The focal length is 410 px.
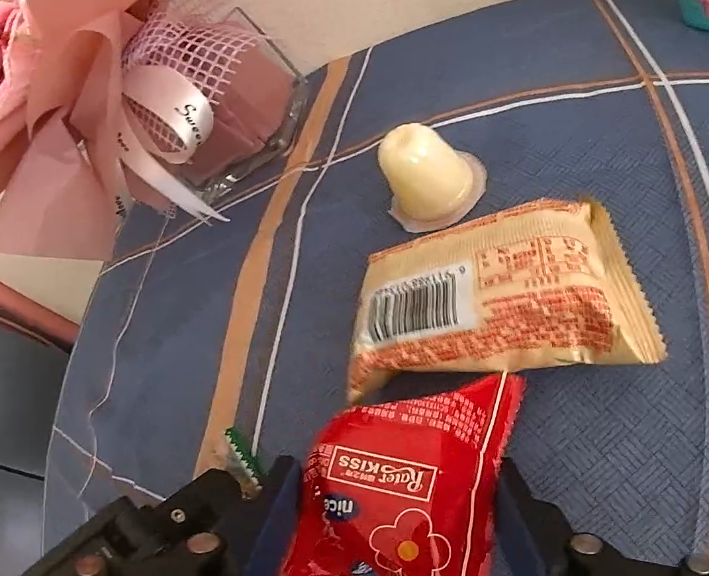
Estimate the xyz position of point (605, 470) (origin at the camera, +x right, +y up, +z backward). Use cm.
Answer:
(7.4, -5.1, -9.4)

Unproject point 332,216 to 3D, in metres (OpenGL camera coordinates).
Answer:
(-0.012, 0.039, -0.221)

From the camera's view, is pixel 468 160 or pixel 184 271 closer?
pixel 468 160

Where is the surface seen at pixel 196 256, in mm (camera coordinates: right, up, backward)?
(-126, 28, -309)

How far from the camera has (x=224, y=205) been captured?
0.319 metres

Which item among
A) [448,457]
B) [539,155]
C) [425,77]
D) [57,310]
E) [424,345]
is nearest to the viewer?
[448,457]

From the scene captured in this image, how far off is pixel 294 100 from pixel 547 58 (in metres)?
0.214

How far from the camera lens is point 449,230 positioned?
134 mm

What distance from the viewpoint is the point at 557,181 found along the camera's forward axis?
0.490 ft

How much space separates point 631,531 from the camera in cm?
8.0

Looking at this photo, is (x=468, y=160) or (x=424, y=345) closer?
(x=424, y=345)

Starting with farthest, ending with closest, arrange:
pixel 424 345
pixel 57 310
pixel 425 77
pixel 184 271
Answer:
pixel 57 310, pixel 184 271, pixel 425 77, pixel 424 345

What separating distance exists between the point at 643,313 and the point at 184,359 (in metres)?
0.251

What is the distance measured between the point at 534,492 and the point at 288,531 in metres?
0.074

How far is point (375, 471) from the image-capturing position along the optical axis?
9.4 cm

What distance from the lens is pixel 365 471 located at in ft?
0.309

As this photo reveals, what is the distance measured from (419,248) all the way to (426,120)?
0.119 metres

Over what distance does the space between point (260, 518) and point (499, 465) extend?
6.3 centimetres

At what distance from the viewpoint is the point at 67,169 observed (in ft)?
0.658

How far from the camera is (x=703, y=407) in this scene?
0.275 ft

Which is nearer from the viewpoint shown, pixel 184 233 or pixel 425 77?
pixel 425 77

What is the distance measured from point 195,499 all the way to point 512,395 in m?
0.117

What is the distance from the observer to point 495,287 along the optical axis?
0.110 m
